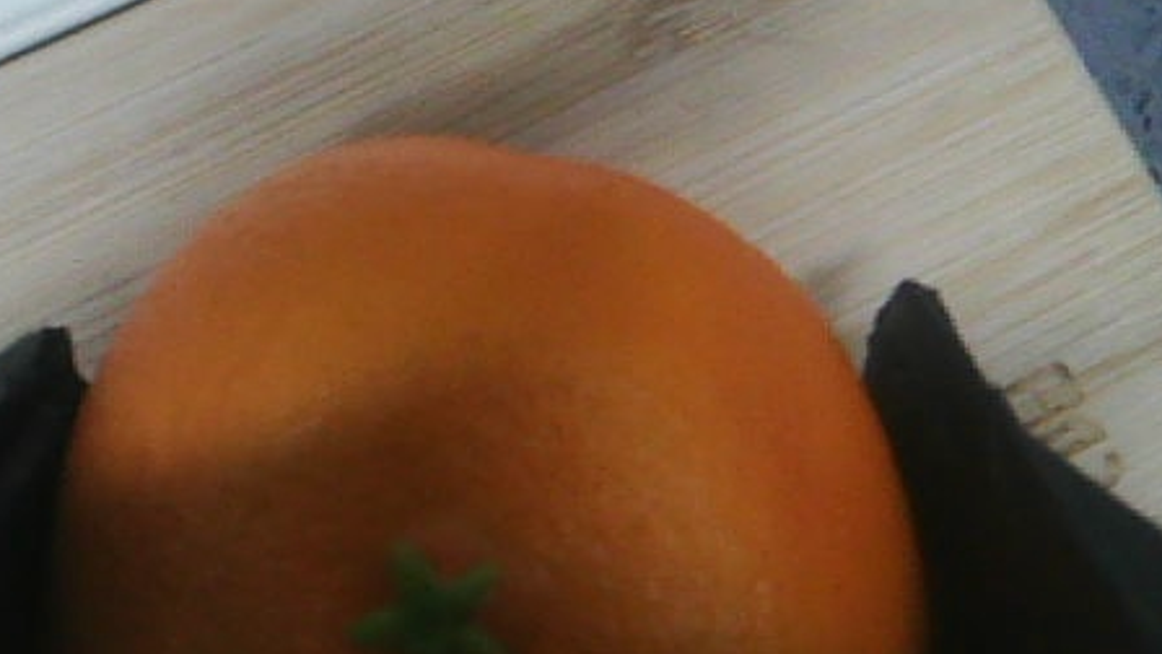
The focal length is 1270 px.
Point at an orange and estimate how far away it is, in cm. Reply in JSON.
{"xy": [483, 522], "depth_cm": 8.3}
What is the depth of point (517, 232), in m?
0.09
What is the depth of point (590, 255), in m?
0.09
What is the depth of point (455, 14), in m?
0.16
